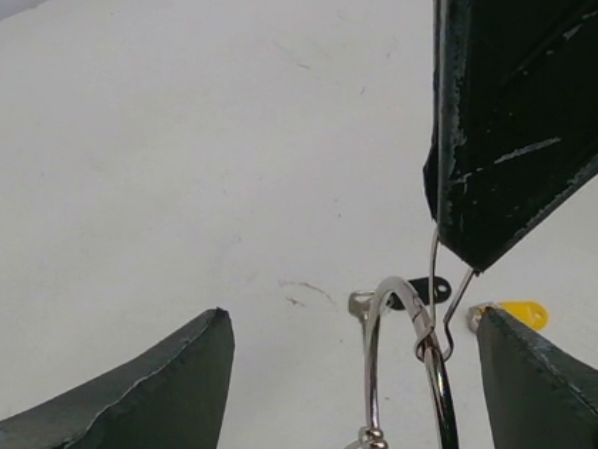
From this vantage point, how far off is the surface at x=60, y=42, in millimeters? About 643 mm from the camera.
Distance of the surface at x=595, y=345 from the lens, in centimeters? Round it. Around 39 cm.
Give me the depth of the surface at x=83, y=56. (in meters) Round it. Depth: 0.63 m.
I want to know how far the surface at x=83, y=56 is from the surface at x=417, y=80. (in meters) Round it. Best guess: 0.32 m.
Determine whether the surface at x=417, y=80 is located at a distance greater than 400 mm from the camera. Yep
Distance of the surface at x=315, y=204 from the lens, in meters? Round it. The surface at x=315, y=204 sits about 0.48 m away.
